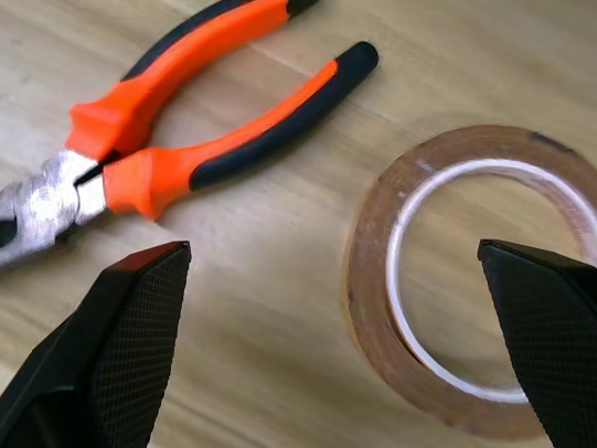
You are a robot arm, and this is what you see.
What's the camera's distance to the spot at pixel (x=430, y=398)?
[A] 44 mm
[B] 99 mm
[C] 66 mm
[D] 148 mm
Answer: [D]
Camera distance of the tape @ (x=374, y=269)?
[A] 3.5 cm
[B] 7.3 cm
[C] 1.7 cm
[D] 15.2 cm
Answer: [D]
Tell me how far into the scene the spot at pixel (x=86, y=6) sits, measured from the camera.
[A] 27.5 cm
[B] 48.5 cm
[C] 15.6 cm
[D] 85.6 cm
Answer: [C]
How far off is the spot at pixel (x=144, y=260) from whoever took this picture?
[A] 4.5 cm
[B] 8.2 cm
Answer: [B]
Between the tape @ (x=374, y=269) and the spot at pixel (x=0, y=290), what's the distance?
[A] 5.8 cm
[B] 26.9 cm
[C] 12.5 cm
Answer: [C]
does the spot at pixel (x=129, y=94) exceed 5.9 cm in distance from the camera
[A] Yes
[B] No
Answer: [A]
